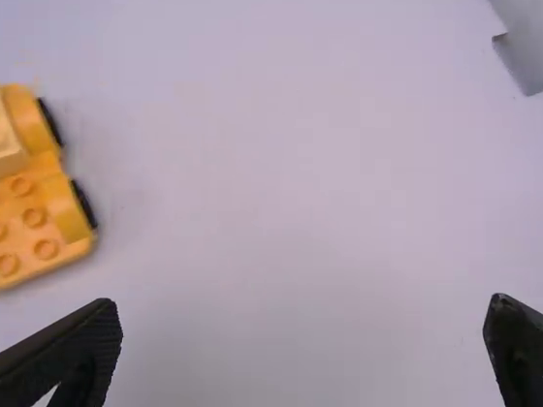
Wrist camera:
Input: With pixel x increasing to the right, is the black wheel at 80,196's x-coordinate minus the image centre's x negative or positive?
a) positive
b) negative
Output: b)
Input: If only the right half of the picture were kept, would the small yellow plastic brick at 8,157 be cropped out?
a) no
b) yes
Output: b)
